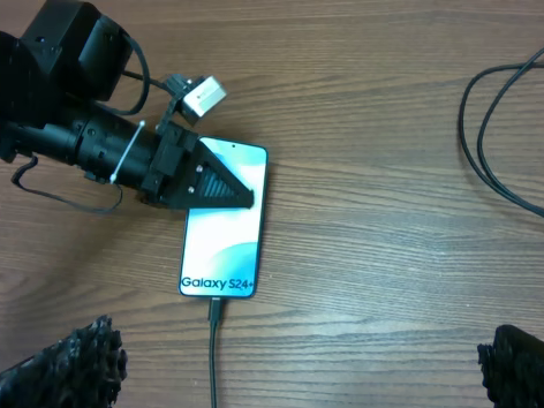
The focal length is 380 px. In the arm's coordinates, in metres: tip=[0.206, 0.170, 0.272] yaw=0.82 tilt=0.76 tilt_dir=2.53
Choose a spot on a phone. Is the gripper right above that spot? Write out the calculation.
Phone: at (220, 252)
Going straight down, the gripper lands at: (349, 335)
Error right in the image ≈ -0.127 m
Error up in the image ≈ 0.079 m
Image right, in the arm's axes = (cos(yaw), sin(yaw)) = (cos(0.82), sin(0.82)) = (0.682, 0.731)
Image up, in the arm's axes = (-sin(yaw), cos(yaw)) = (-0.731, 0.682)
Move = error right × image right + error up × image up = -0.127 × (0.682, 0.731) + 0.079 × (-0.731, 0.682) = (-0.144, -0.039) m
Goal = tip + move = (0.206, 0.170) + (-0.144, -0.039) = (0.062, 0.131) m
Distance to move = √((-0.144)² + (-0.039)²) = 0.149 m
Lined up (within 0.02 m)? 0.149 ≥ 0.02, so no
